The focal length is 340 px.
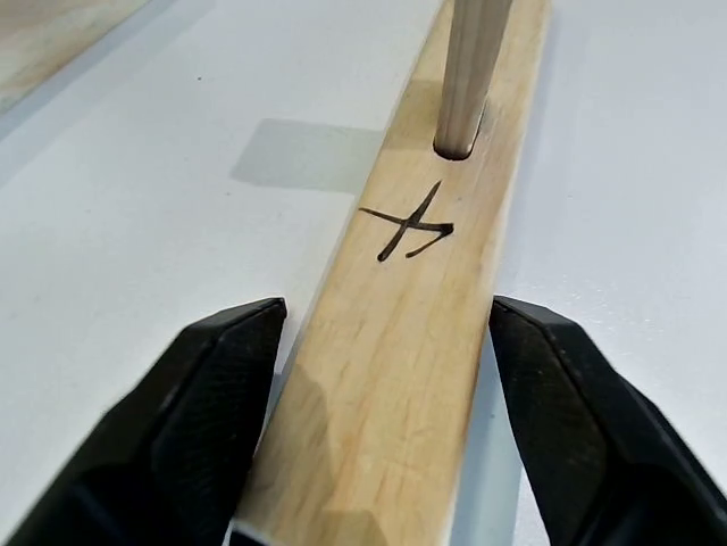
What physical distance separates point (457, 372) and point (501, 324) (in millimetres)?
19

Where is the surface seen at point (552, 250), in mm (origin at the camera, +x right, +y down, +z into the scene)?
(58, -13, 115)

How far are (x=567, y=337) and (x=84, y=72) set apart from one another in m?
0.22

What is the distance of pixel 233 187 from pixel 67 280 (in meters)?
0.06

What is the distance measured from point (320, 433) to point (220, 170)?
104mm

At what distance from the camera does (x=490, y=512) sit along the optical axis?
0.284 feet

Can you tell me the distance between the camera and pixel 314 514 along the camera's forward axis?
0.07 metres

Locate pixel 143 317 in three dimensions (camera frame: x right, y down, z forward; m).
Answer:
(-0.072, 0.009, 0.107)

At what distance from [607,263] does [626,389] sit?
7.0 centimetres

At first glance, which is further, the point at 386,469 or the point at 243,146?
the point at 243,146

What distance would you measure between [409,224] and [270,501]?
0.240 ft

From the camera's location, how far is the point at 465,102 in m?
0.09

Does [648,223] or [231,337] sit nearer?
[231,337]

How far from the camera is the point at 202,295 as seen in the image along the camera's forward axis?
0.361ft

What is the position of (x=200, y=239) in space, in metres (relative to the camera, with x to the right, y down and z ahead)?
(-0.060, -0.017, 0.117)

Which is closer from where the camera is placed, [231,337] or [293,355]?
[231,337]

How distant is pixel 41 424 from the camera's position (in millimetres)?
96

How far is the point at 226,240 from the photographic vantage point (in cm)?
11.7

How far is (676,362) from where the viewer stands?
10.1cm

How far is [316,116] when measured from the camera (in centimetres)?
13.9

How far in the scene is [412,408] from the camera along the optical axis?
0.08 metres
